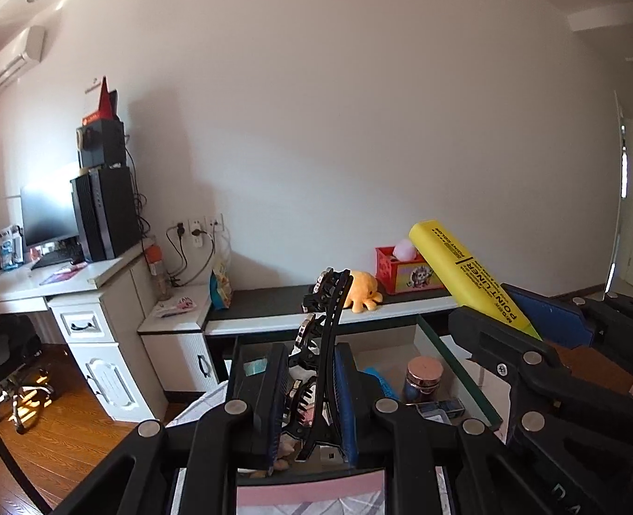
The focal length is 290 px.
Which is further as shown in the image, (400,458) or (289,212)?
(289,212)

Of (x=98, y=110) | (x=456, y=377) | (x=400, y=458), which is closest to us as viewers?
(x=400, y=458)

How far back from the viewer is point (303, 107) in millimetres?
1209

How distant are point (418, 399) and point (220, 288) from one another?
1.073 meters

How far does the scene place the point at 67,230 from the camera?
1031 millimetres

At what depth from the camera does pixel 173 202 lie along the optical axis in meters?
1.247

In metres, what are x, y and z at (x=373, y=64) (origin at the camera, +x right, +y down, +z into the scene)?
(0.290, -0.966, 1.178)

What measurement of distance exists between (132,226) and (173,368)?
2.203 ft

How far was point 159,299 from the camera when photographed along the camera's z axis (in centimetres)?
121.7

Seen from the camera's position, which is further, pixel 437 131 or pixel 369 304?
pixel 437 131

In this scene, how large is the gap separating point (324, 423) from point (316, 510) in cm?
20.0

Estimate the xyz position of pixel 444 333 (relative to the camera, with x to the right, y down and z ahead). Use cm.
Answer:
(58.6, 33.8, 118.1)

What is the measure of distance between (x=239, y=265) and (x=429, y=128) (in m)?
1.204

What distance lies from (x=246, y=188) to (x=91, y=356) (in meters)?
1.020

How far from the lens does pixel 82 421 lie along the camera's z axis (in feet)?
2.995

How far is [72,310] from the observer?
0.768m

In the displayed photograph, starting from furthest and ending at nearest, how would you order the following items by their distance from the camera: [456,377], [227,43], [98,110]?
[227,43]
[98,110]
[456,377]

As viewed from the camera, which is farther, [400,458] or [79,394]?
[79,394]

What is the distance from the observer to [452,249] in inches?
5.10

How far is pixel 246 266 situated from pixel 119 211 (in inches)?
26.48

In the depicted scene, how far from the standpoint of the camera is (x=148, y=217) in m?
1.246

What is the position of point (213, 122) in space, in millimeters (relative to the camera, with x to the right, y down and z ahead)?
(-470, -635, 1170)

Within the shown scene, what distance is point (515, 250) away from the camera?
62.31 inches
